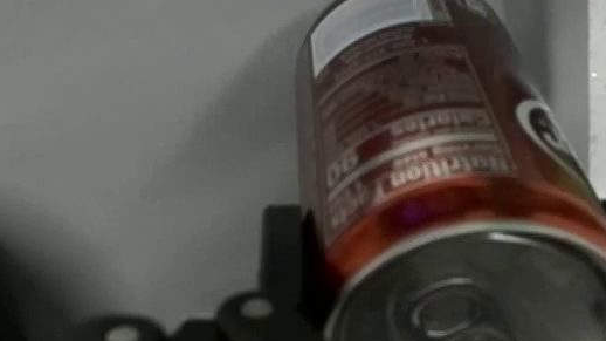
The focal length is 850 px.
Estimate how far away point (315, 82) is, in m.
0.19
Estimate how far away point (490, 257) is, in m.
0.14
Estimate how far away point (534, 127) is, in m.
0.15
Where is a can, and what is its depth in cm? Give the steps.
Location: (488, 311)
Endpoints: (326, 283), (572, 151)
Size in pixels = √((572 - 326)² + (283 - 151)²) = 279 px
Real size ≈ 5.0 cm
Distance from the camera = focal length · real size / size in pixels = 850 · 5.0 / 279 = 15.2 cm
